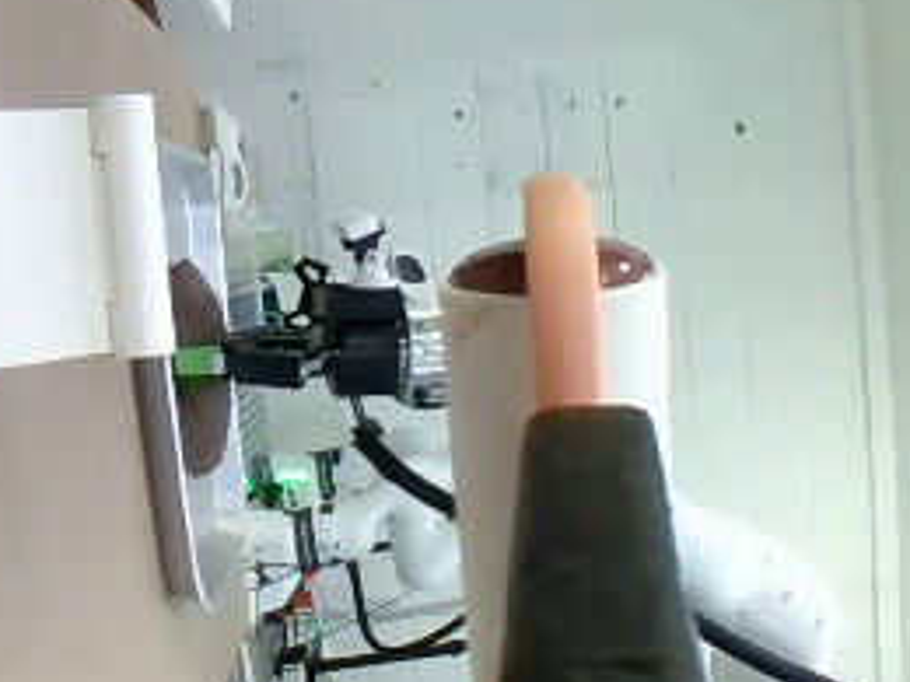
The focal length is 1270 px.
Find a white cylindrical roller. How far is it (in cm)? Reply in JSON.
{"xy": [124, 117], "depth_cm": 48.4}
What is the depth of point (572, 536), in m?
0.13
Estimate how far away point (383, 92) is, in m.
3.92
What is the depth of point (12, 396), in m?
0.58
